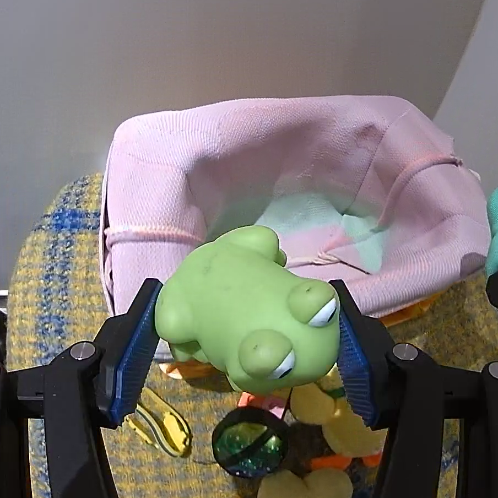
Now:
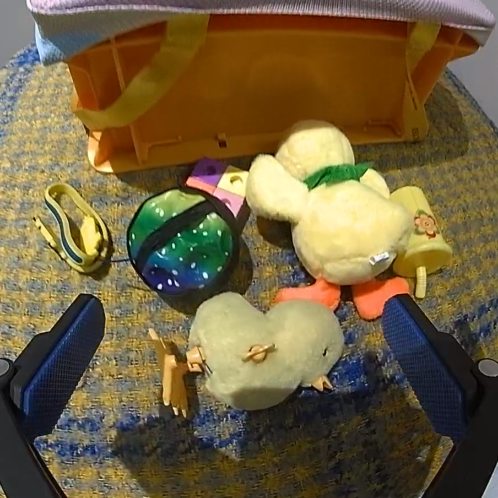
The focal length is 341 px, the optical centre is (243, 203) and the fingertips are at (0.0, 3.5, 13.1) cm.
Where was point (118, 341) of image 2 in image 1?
[205, 495]
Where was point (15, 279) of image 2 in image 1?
[117, 457]
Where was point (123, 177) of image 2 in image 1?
[190, 381]
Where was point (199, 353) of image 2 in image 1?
out of view
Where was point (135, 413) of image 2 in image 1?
out of view
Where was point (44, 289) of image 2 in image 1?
[143, 465]
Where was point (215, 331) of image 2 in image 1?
out of view
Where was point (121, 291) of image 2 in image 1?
[203, 465]
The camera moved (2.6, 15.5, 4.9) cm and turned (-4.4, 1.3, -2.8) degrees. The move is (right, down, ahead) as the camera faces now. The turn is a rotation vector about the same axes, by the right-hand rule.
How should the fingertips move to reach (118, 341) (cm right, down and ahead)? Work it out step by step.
Same point in image 1: (205, 495)
Lens distortion: too large to triangulate
Estimated depth ≈ 18.7 cm
Right of the camera ≈ -7.6 cm
Down from the camera ≈ 8.4 cm
From the fingertips = (right, down, depth) - fingertips = (-7.6, 8.4, 18.7) - (0.0, 3.5, 13.1) = (-7.6, 4.9, 5.6) cm
Between the fingers? no
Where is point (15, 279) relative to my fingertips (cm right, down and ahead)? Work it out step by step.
Same point in image 1: (117, 457)
Lens distortion: too large to triangulate
Estimated depth ≈ 20.0 cm
Right of the camera ≈ -16.2 cm
Down from the camera ≈ 5.4 cm
From the fingertips = (right, down, depth) - fingertips = (-16.2, 5.4, 20.0) - (0.0, 3.5, 13.1) = (-16.2, 1.9, 6.9) cm
Between the fingers? no
